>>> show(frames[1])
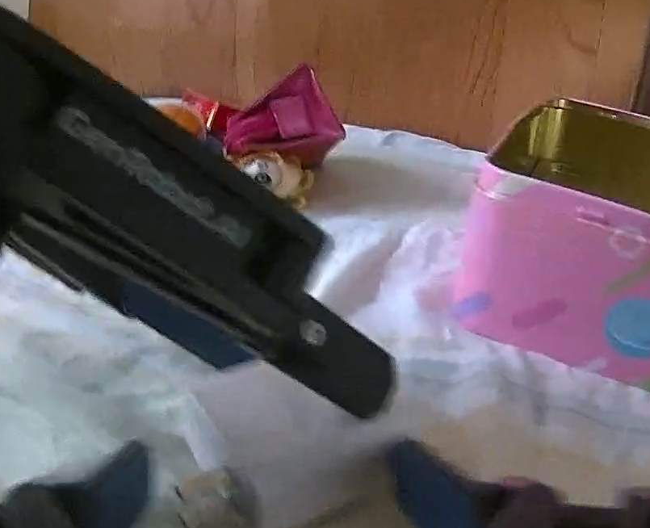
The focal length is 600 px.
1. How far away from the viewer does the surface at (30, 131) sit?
~8.0 centimeters
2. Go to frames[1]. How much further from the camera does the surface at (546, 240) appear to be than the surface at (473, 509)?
~13.2 centimeters
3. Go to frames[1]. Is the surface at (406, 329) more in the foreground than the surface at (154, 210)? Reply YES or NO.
NO
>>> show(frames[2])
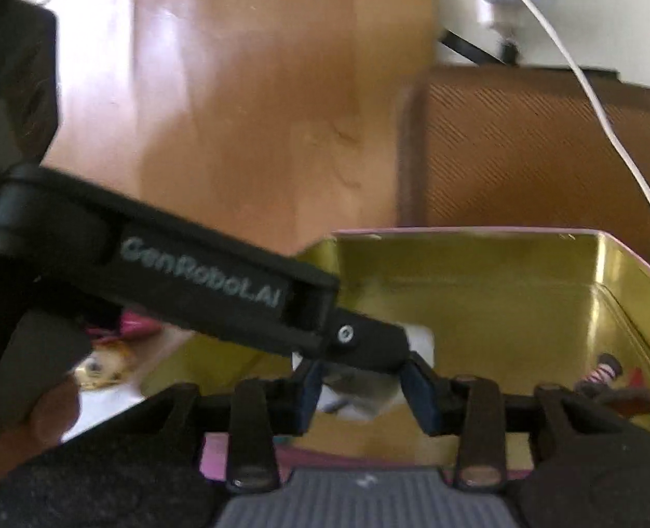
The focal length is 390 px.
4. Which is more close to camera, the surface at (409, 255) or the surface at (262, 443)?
the surface at (262, 443)
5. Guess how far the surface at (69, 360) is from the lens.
~9.5 centimeters
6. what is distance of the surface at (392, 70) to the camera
~38.7 centimeters
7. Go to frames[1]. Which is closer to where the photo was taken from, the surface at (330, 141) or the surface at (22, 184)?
the surface at (22, 184)
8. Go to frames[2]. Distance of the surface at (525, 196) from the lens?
~38.0 centimeters
